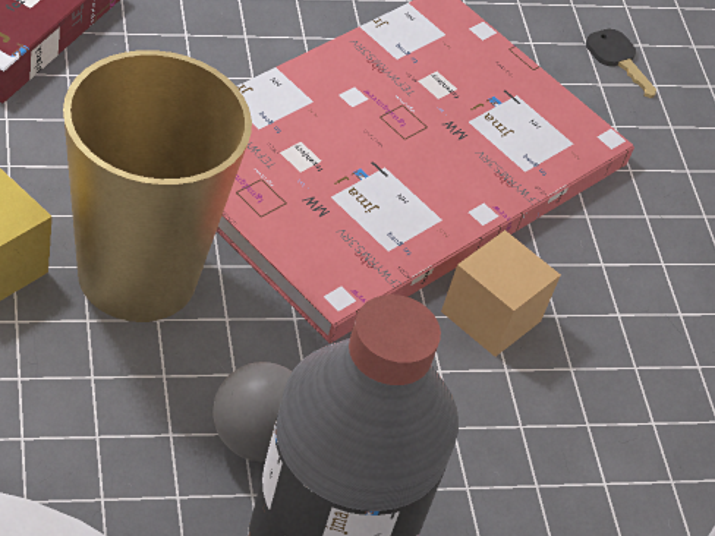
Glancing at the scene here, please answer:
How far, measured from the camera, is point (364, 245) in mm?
819

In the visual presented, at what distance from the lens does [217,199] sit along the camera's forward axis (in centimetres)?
72.6

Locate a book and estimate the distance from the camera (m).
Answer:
(403, 158), 0.862 m

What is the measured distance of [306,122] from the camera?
866mm

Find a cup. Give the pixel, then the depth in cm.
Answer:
(153,136), 77.4 cm

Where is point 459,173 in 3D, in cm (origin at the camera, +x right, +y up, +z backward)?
(5.1, 4.7, -86.2)

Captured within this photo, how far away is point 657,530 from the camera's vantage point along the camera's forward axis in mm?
759

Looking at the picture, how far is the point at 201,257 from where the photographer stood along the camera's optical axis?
0.762 meters

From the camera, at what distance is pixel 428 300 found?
0.822m

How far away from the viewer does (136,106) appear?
0.761m

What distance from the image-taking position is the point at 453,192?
0.853m
